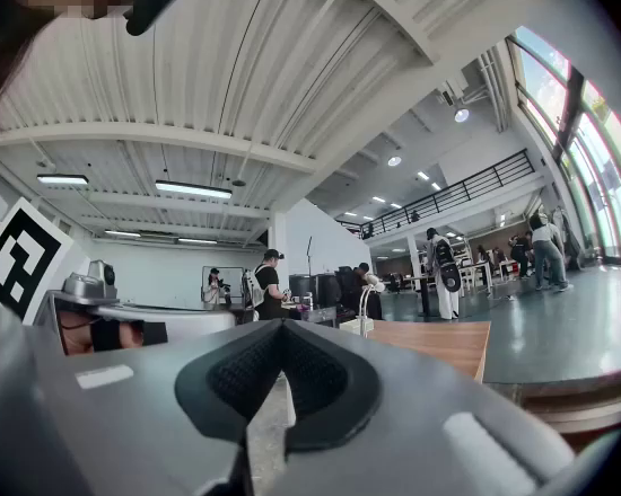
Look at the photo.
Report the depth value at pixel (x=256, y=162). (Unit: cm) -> Its depth is about 228.1 cm.
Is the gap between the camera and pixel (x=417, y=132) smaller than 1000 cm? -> Yes.
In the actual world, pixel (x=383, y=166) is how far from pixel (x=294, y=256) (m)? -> Close to 6.480 m.
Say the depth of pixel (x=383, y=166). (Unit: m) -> 7.343 m.
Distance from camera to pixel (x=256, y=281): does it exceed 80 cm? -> Yes.
